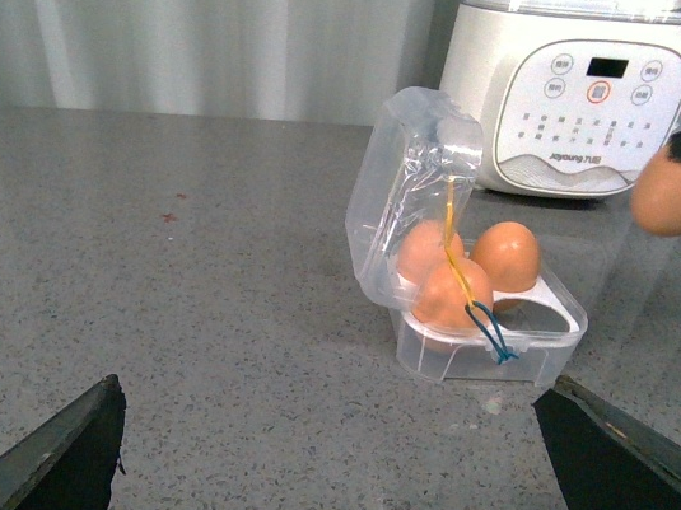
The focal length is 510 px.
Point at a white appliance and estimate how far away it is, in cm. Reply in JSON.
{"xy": [570, 66], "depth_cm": 42.9}
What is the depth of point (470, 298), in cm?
25.0
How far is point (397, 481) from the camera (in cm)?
22.0
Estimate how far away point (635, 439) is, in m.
0.079
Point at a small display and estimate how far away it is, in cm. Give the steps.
Position in the image: (610, 69)
Opposite edges: (589, 66), (624, 69)
Size in pixels = sqrt((624 - 589)**2 + (69 - 66)**2) = 35 px
True size ~ 3.0 cm
Depth = focal length * true size / size in pixels = 510 * 3.0 / 35 = 43.7 cm
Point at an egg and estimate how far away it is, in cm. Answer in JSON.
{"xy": [415, 267], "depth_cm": 25.5}
